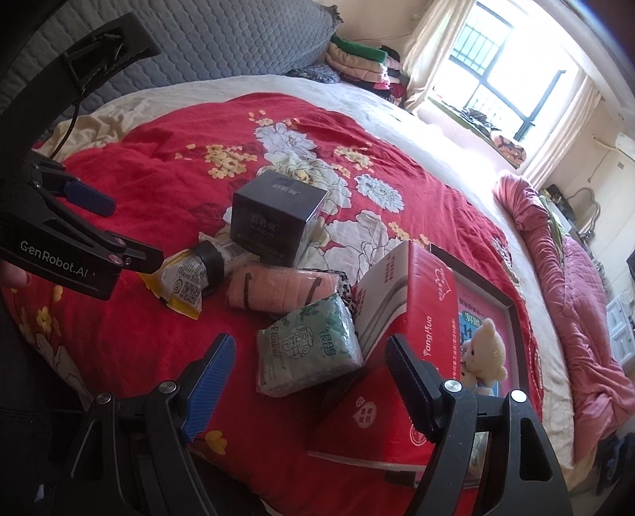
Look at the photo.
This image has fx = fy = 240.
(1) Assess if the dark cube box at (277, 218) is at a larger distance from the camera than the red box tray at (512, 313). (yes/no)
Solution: no
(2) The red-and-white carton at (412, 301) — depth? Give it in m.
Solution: around 0.161 metres
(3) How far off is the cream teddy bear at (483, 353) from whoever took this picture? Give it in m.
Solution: around 0.181 metres
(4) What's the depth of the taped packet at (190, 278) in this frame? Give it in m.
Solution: around 0.185 metres
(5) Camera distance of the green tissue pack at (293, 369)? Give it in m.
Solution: around 0.153 metres
